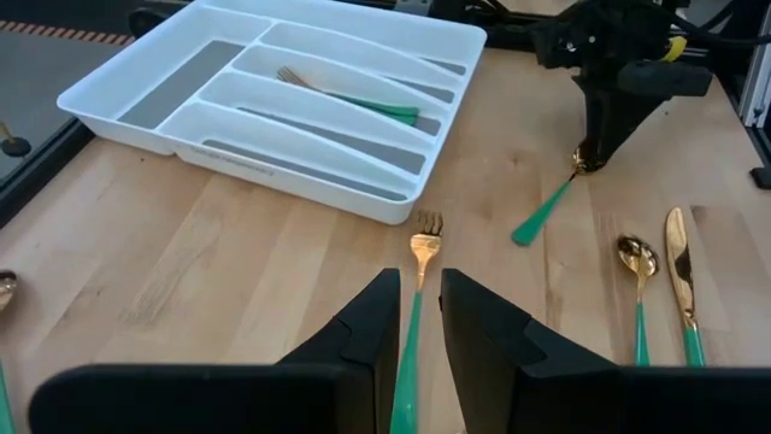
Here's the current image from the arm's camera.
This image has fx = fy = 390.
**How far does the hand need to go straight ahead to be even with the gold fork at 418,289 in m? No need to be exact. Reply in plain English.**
About 0.18 m, forward only.

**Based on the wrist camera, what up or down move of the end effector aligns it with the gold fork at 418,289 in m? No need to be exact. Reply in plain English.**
Offset is 0.11 m down.

